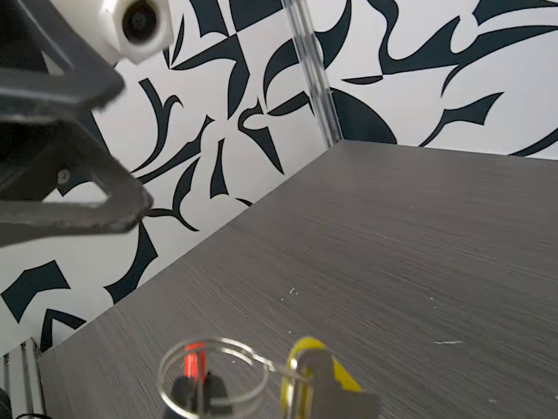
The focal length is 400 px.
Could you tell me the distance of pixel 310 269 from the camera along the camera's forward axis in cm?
58.8

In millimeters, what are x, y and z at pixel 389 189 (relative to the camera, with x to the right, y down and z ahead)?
(169, -34, 694)

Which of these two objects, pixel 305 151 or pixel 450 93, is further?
pixel 305 151

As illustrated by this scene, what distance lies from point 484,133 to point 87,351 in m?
0.700

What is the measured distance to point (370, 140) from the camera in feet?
2.972

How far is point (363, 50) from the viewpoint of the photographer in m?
0.802

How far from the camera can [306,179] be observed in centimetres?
82.0

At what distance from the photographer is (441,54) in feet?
2.292

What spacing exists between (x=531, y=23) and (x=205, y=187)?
0.561 metres

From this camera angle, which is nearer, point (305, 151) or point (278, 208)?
point (278, 208)

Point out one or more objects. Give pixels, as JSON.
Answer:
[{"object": "small split ring", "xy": [212, 378]}]

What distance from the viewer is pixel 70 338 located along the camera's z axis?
0.613 m

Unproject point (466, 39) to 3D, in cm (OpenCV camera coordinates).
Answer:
(27.7, -24.6, 65.9)

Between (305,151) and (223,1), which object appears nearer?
(223,1)

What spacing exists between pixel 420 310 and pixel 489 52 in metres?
0.393

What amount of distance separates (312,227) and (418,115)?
0.974 ft

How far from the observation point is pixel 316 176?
82.0 cm

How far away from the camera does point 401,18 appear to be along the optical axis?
2.338ft
